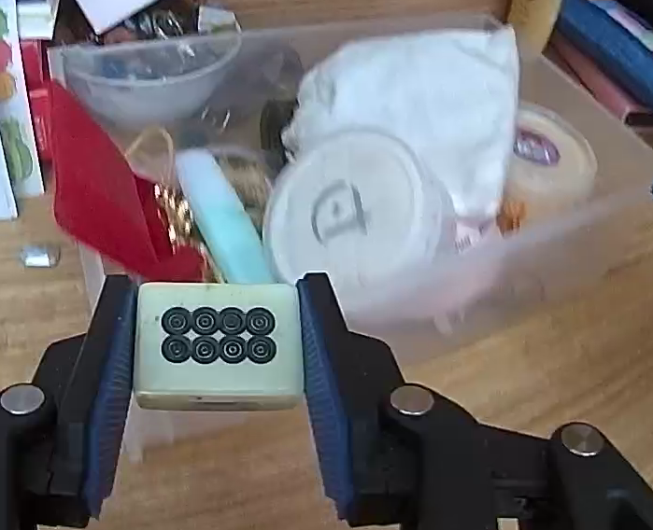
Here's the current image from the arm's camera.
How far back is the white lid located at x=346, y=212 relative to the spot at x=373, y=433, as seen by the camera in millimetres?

109

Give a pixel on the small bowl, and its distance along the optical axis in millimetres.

x=149, y=76, 256 mm

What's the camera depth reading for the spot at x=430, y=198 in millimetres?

183

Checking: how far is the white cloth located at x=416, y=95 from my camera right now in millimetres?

234

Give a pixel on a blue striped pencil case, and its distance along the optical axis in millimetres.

Not in frame.

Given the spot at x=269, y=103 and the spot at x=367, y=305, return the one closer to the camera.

spot at x=367, y=305

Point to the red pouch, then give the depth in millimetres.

x=103, y=184, 165 mm

